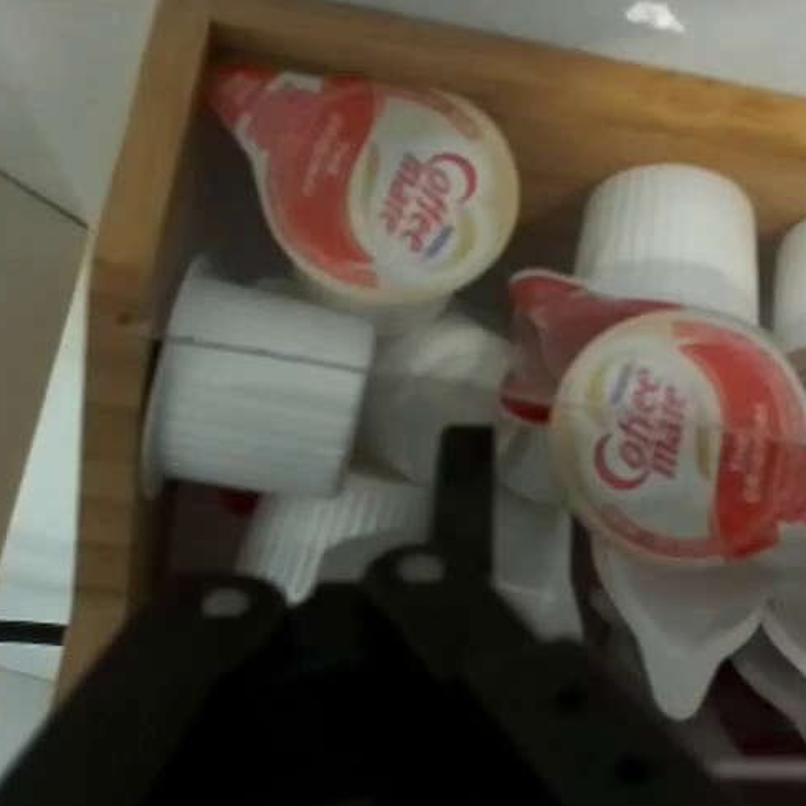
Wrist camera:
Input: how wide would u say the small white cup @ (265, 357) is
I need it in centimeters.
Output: 2.9 cm
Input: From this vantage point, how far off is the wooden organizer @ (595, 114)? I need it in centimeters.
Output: 17.6 cm
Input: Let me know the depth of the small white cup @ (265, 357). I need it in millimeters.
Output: 170 mm
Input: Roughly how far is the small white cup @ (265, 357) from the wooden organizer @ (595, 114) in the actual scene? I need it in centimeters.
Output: 5.9 cm
